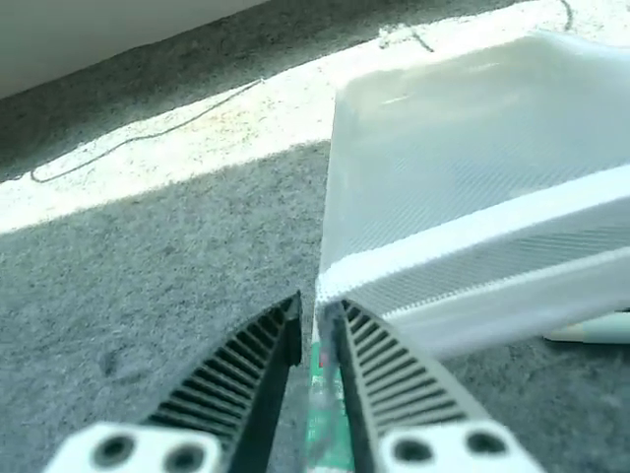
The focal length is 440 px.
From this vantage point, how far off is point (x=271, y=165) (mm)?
It's 286 mm away.
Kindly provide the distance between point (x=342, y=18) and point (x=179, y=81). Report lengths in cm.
Approximately 14 cm.
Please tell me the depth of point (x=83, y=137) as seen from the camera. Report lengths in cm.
Depth: 36 cm.
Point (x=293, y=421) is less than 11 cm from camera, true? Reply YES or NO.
NO
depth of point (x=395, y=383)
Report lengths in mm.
Point (x=395, y=383) sits about 92 mm away.
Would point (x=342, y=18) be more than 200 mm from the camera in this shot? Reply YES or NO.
YES
